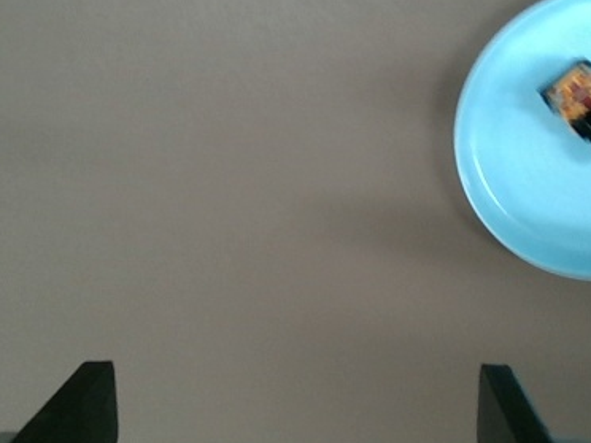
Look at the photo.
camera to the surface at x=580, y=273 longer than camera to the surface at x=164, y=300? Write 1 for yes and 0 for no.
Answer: 0
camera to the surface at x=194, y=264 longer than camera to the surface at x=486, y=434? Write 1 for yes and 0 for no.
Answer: 1
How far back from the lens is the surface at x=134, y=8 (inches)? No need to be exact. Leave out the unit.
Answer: 17
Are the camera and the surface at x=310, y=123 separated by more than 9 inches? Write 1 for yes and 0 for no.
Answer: 1
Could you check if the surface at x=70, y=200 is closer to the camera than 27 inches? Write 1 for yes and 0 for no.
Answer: 1
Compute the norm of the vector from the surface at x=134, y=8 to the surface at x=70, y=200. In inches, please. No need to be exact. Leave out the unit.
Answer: 6
